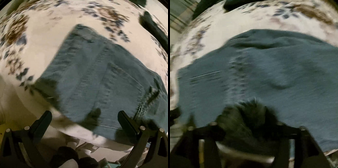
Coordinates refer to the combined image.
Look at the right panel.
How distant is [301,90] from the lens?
114mm

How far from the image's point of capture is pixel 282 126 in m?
0.072

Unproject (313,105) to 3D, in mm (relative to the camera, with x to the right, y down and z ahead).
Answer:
(98, 32, 99)

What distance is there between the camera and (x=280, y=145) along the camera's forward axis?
49mm

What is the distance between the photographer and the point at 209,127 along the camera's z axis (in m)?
0.064

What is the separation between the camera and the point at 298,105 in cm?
10.8

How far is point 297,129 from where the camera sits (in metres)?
0.065

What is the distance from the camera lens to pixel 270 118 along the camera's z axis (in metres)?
0.091

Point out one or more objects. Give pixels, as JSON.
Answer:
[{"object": "plaid cloth", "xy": [174, 14]}, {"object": "pants", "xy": [272, 72]}]

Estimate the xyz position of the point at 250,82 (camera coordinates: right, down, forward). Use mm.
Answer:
(-6, -2, 129)

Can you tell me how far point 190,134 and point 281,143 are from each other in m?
0.084

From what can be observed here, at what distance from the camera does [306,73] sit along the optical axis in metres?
0.115

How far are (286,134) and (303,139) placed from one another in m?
0.018
